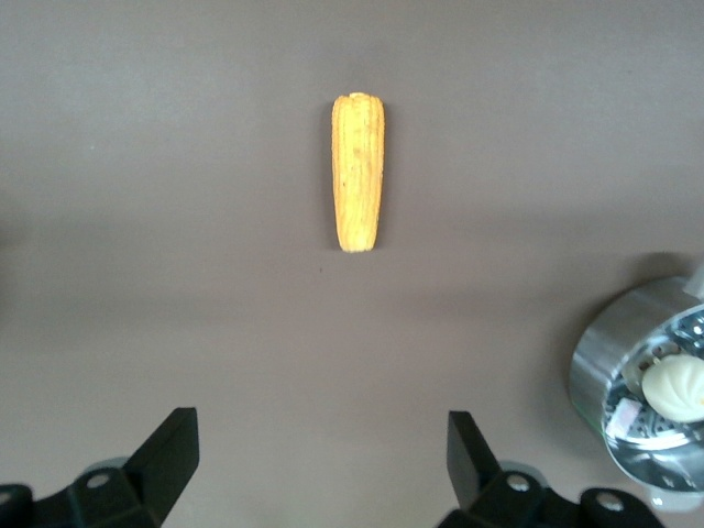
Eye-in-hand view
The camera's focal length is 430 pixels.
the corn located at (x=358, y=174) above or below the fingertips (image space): Above
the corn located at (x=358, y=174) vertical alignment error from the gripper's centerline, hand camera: 118 millimetres up
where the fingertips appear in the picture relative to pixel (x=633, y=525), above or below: Above
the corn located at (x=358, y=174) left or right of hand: Right
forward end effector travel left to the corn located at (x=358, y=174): 262 millimetres
